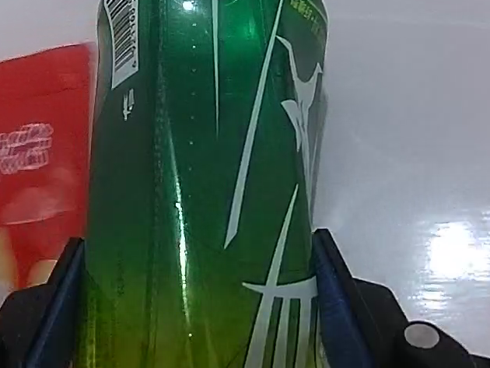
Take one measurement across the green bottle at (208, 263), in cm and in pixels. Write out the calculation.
Physical size ≈ 5.0 cm
Edge pixels: (85, 251), (313, 274)
Size in pixels = √((313 - 85)² + (274 - 251)²) = 229 px
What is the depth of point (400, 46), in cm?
16.7
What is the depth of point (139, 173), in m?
0.100
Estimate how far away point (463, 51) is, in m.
0.156
